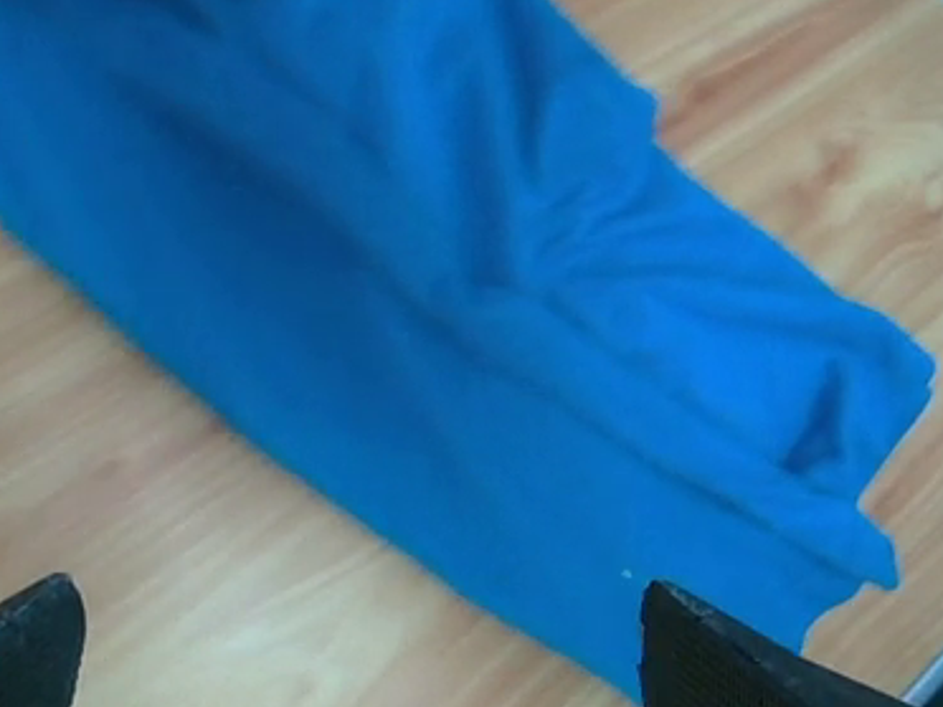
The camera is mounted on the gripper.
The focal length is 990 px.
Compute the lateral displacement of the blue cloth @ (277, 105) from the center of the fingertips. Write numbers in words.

Left one inch

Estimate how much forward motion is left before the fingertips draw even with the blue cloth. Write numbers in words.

Eight inches

